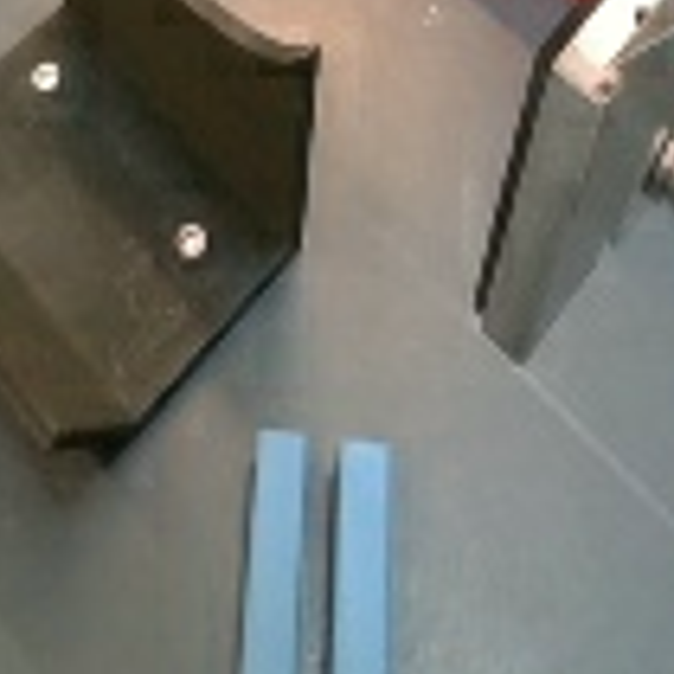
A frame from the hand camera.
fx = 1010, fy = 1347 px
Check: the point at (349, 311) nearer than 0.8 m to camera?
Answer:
Yes
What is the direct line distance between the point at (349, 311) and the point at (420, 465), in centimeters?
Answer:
About 4.6 cm, straight-line.
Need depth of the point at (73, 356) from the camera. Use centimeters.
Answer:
Close to 30.7 cm.
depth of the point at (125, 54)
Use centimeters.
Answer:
Depth: 35.2 cm.
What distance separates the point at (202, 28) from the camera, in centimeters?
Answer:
About 30.7 cm.
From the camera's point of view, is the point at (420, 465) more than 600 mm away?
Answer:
No
